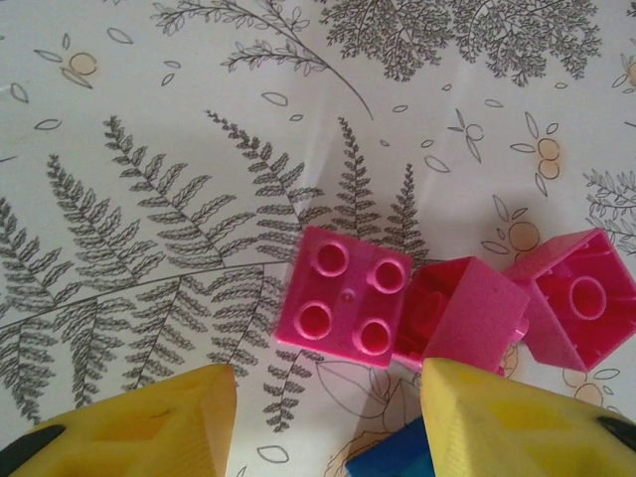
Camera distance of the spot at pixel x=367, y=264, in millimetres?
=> Somewhere near 102 mm.
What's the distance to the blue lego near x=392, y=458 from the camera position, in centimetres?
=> Estimated at 10.9 cm.
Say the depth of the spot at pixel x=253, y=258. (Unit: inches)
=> It's roughly 4.7 in from the lens.
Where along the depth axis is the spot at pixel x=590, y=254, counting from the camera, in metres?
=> Roughly 0.117 m from the viewpoint.
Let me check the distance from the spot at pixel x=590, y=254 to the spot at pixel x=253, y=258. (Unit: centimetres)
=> Around 10.3 cm.
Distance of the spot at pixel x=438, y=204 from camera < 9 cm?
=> No
